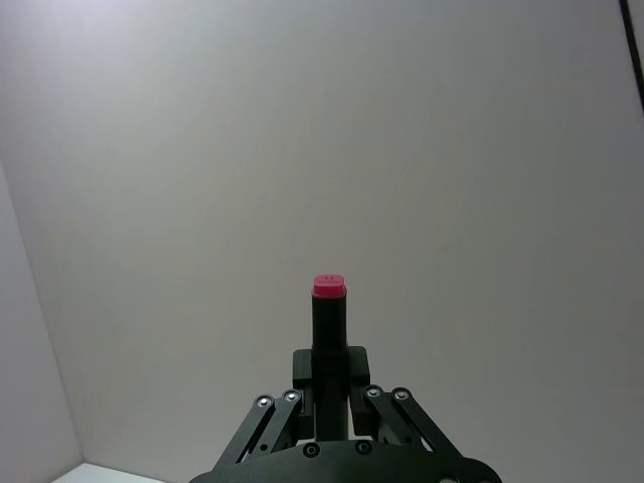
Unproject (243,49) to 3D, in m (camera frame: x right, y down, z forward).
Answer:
(-0.082, -0.209, 0.428)

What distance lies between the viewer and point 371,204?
15.16 inches

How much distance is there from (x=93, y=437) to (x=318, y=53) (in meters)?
0.77

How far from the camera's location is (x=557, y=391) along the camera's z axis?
12.76 inches

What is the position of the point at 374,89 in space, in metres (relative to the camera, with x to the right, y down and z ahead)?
(0.051, -0.140, 0.361)

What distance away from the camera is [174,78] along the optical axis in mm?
486

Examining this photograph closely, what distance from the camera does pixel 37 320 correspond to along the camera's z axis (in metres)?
0.69

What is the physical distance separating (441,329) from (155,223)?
1.317 feet

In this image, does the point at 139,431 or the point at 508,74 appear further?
the point at 139,431

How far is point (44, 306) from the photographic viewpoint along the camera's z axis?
2.384 ft

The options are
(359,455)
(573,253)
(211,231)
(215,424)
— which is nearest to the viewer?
(359,455)

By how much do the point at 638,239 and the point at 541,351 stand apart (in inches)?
4.40

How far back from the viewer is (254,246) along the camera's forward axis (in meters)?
0.47

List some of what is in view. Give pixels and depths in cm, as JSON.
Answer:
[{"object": "red cap", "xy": [328, 286], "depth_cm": 15.6}]

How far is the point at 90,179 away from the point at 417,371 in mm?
550

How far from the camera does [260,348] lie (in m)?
0.50

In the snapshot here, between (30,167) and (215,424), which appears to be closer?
(215,424)

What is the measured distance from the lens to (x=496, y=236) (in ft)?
1.08
